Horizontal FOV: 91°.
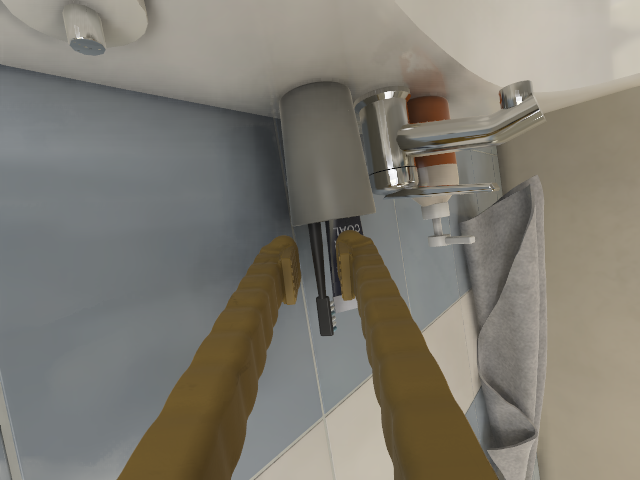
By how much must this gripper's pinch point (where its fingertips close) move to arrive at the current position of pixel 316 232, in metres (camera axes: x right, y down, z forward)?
(-0.001, -0.022, 0.003)

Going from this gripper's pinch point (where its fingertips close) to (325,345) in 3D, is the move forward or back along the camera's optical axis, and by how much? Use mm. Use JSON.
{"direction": "forward", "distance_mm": 78}

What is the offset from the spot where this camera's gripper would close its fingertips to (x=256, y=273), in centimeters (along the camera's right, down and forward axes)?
(-3.6, 0.3, -5.1)

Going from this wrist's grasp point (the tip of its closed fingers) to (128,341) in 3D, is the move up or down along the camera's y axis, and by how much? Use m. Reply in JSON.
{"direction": "down", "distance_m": 0.044}

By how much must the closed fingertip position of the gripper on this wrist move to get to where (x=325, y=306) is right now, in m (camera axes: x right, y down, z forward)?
(0.005, 0.033, 0.000)

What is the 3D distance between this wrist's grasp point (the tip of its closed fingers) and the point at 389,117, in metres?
0.135

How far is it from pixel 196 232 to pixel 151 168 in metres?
0.050

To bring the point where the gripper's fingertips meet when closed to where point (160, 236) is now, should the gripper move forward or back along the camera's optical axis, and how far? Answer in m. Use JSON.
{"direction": "back", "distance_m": 0.029}

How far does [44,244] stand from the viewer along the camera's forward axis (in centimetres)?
16.2

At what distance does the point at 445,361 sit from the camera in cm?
52.5

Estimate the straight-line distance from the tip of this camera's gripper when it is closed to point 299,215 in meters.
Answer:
0.037

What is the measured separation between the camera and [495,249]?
621 millimetres

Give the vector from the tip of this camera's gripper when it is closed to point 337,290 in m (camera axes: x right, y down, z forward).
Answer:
(0.016, 0.027, 0.032)

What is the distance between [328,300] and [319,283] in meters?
0.014

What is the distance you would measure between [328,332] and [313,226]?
8.0 centimetres

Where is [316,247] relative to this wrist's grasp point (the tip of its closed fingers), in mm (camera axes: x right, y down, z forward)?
(-1, -10, 2)

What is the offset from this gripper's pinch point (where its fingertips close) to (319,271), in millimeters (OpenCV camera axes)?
(1, 8, 2)

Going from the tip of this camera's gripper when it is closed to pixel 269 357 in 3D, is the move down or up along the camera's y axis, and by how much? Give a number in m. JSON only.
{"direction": "down", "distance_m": 0.081}

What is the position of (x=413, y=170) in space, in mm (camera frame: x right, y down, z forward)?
(80, -59, 268)

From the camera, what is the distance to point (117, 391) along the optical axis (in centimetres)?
17.9
